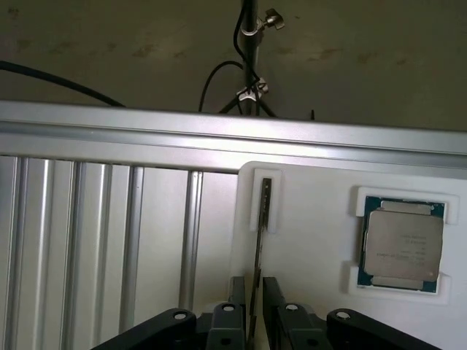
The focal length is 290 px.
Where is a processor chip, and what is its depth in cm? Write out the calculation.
Location: (403, 230)
Endpoints: (397, 287), (406, 200)
Apparent size = sqrt((406 - 397)^2 + (287 - 200)^2) = 87 px
True size: about 5.1 cm
Depth = focal length * true size / apparent size = 290 * 5.1 / 87 = 17.0 cm
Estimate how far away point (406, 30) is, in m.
1.03
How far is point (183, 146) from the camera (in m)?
0.19
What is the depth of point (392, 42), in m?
1.04
